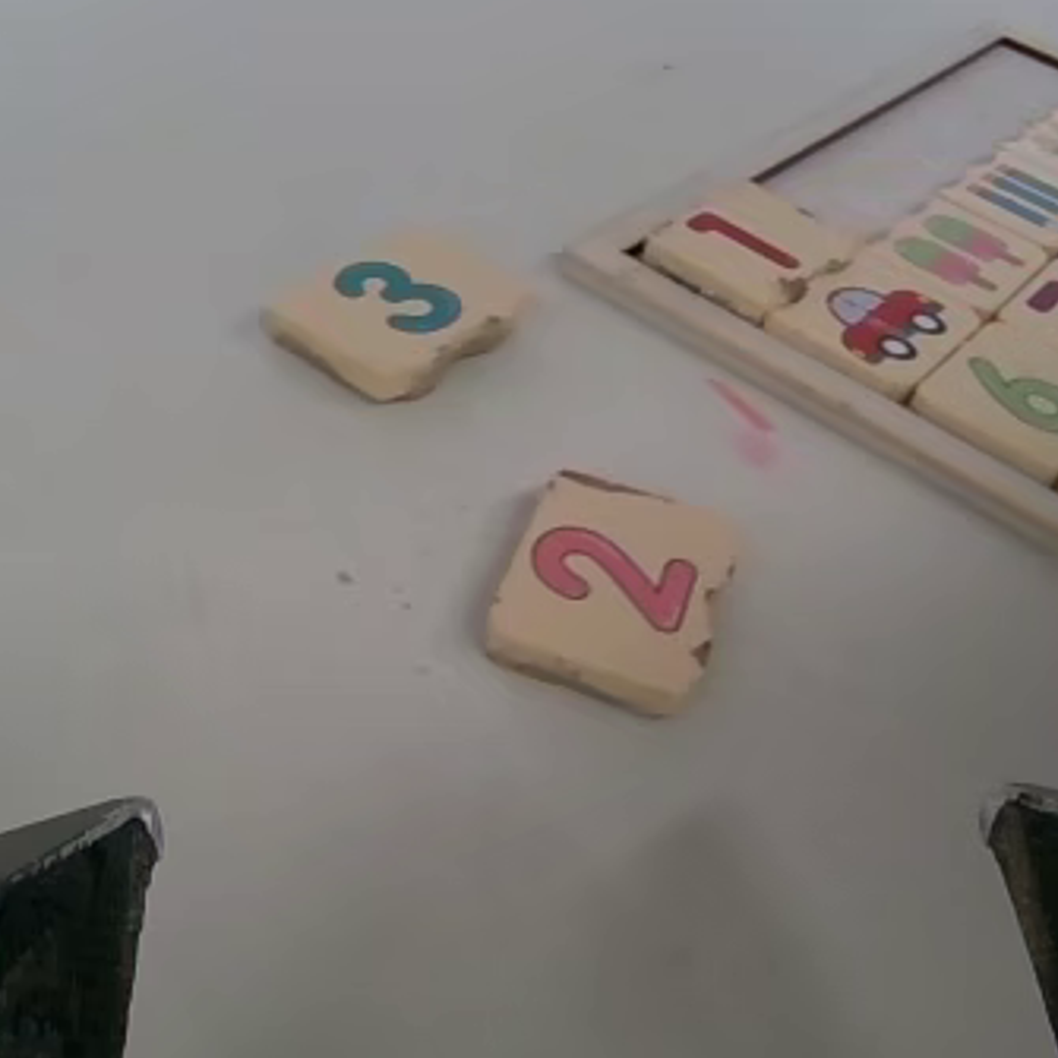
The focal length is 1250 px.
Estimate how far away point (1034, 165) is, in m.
0.266
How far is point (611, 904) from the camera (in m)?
0.133
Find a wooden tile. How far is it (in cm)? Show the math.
Pixel: (620, 566)
Endpoints: (517, 559), (712, 624)
Span in the image = sqrt((712 - 517)^2 + (624 - 559)^2) = 206 px
Physical span ≈ 2.6 cm
Depth = focal length * physical span / span in the image = 1250 * 2.6 / 206 = 15.8 cm
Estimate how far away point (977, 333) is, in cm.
21.3
